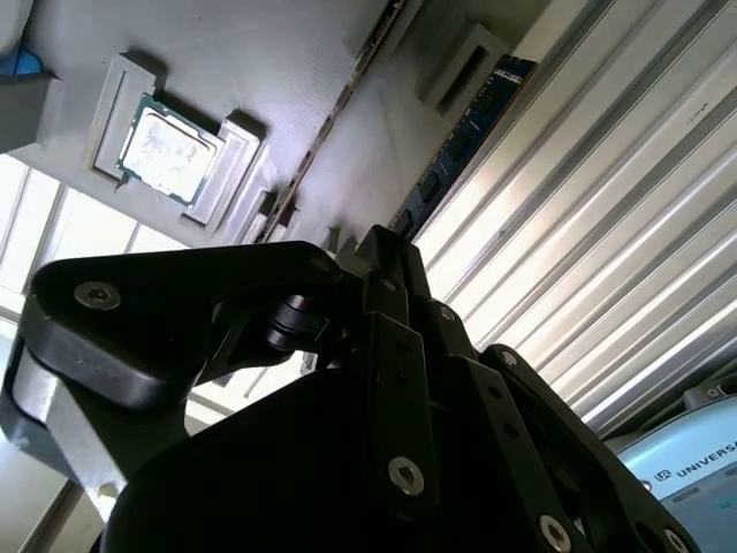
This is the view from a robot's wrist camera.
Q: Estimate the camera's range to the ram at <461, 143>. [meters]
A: Around 0.150 meters
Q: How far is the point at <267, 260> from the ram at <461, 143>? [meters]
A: Around 0.084 meters
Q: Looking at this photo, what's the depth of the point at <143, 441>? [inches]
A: Around 2.7 inches
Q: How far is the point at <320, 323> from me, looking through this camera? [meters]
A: Around 0.111 meters
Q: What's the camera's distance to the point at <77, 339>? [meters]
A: Around 0.066 meters
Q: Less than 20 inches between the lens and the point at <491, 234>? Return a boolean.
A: True
